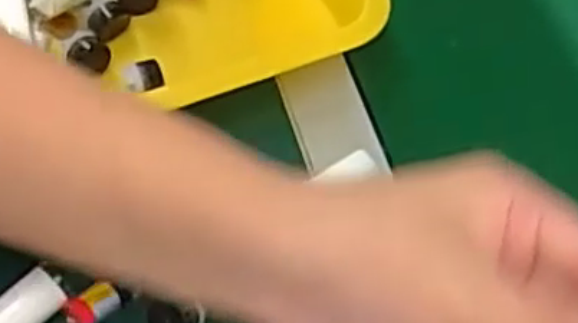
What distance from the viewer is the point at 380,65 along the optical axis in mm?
681

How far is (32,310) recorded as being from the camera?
15.10 inches

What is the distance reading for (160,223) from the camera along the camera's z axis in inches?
12.09

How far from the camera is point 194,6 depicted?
1.640 feet

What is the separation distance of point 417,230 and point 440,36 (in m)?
0.371

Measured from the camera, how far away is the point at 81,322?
39.0 centimetres

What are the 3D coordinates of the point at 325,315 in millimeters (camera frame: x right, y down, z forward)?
(13, 53, 309)

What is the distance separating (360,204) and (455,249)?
34 millimetres

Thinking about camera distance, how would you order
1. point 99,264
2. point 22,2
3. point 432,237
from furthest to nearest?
point 22,2
point 99,264
point 432,237

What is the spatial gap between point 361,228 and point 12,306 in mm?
171

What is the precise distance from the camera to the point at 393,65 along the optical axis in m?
0.681

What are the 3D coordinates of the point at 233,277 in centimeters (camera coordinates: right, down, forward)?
(-1.9, 4.0, 31.1)

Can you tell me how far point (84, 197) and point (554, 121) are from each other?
0.320 meters

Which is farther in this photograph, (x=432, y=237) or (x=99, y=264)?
(x=99, y=264)

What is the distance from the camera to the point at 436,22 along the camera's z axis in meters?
0.642

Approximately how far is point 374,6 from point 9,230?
22.7 cm

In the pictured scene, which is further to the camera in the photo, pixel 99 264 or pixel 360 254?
pixel 99 264

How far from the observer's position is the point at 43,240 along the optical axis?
335mm

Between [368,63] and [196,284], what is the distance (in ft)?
1.338

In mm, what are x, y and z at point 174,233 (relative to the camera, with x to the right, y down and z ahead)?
(-39, 25, 308)

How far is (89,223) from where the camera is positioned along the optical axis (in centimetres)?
31.5

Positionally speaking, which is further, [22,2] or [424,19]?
[424,19]

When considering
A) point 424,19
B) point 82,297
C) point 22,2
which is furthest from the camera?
point 424,19
